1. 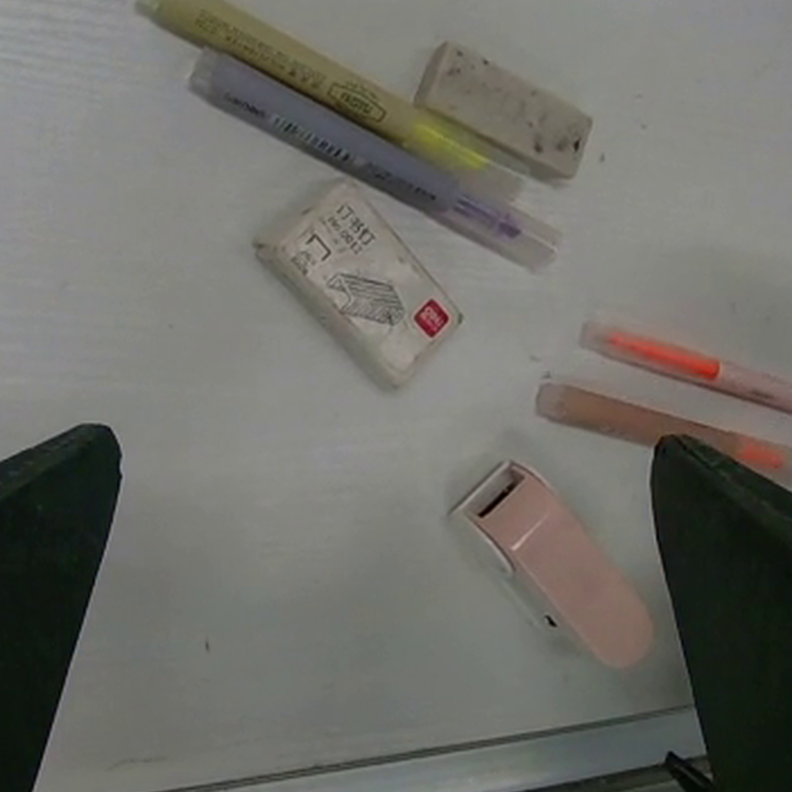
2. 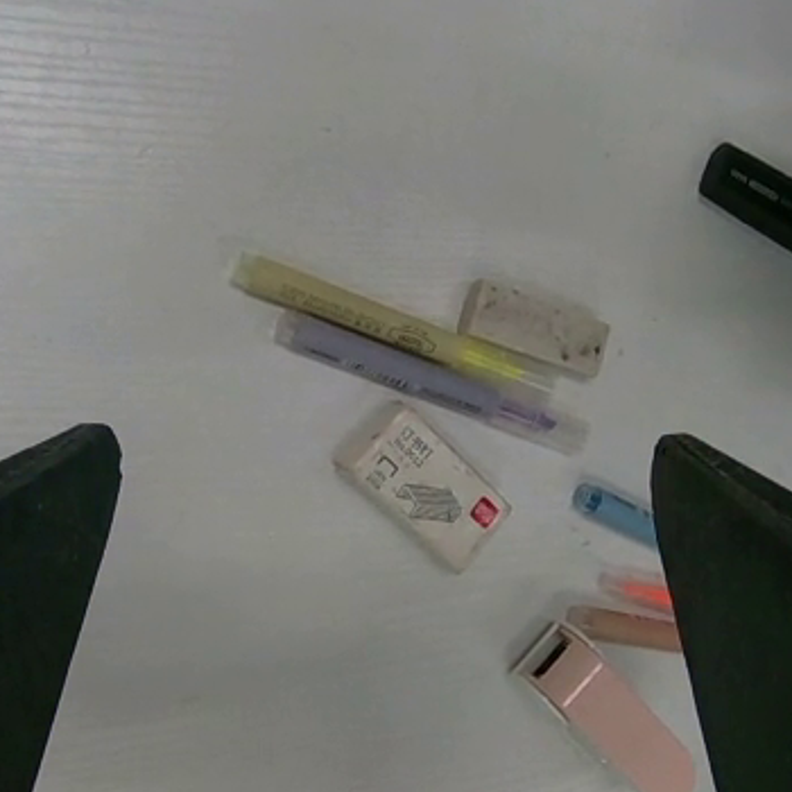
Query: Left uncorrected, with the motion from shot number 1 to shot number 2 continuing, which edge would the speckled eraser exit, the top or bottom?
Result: bottom
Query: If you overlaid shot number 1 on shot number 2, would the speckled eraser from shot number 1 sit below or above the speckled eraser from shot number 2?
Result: above
